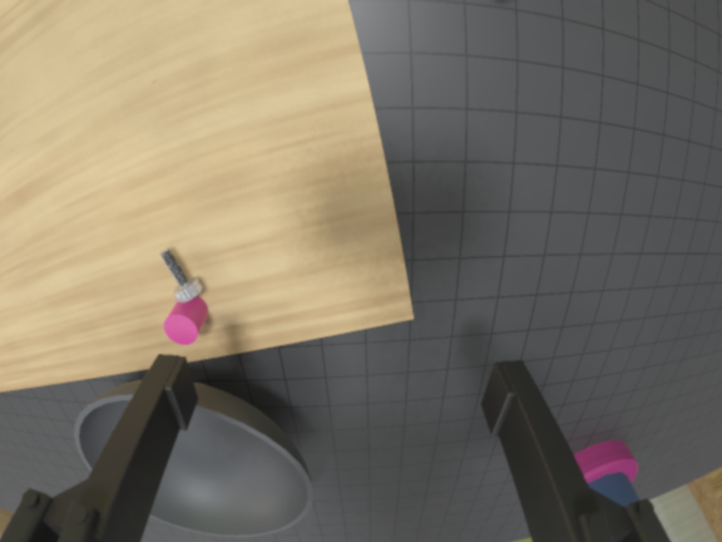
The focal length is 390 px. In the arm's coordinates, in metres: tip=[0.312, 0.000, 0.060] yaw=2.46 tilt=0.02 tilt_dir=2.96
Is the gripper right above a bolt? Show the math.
Bolt: at (184, 282)
Going straight down, the gripper lands at: (338, 292)
Offset right in the image ≈ -0.063 m
Offset up in the image ≈ 0.008 m
Image right, in the arm's axes = (cos(yaw), sin(yaw)) = (cos(2.46), sin(2.46)) = (-0.777, 0.630)
Image up, in the arm's axes = (-sin(yaw), cos(yaw)) = (-0.630, -0.777)
Move = offset right × image right + offset up × image up = -0.063 × (-0.777, 0.630) + 0.008 × (-0.630, -0.777) = (0.044, -0.046) m
New position = tip + move = (0.312, 0.000) + (0.044, -0.046) = (0.356, -0.046) m
Distance to move = √(0.044² + (-0.046)²) = 0.064 m
Lined up (within 0.02 m)? 0.064 ≥ 0.02, so no
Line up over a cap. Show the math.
Cap: at (186, 320)
Going straight down, the gripper lands at: (338, 292)
Offset right in the image ≈ -0.062 m
Offset up in the image ≈ -0.004 m
Image right, in the arm's axes = (cos(yaw), sin(yaw)) = (cos(2.46), sin(2.46)) = (-0.777, 0.630)
Image up, in the arm's axes = (-sin(yaw), cos(yaw)) = (-0.630, -0.777)
Move = offset right × image right + offset up × image up = -0.062 × (-0.777, 0.630) + (-0.004) × (-0.630, -0.777) = (0.051, -0.036) m
New position = tip + move = (0.312, 0.000) + (0.051, -0.036) = (0.363, -0.036) m
Distance to move = √(0.051² + (-0.036)²) = 0.062 m
Already lined up (within 0.02 m)? 0.062 ≥ 0.02, so no
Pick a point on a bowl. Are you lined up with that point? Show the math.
Bowl: at (214, 466)
Going straight down, the gripper lands at: (338, 292)
Offset right in the image ≈ -0.078 m
Offset up in the image ≈ -0.123 m
Image right, in the arm's axes = (cos(yaw), sin(yaw)) = (cos(2.46), sin(2.46)) = (-0.777, 0.630)
Image up, in the arm's axes = (-sin(yaw), cos(yaw)) = (-0.630, -0.777)
Move = offset right × image right + offset up × image up = -0.078 × (-0.777, 0.630) + (-0.123) × (-0.630, -0.777) = (0.138, 0.046) m
New position = tip + move = (0.312, 0.000) + (0.138, 0.046) = (0.450, 0.046) m
Distance to move = √(0.138² + 0.046²) = 0.145 m
Lined up (within 0.02 m)? 0.145 ≥ 0.02, so no
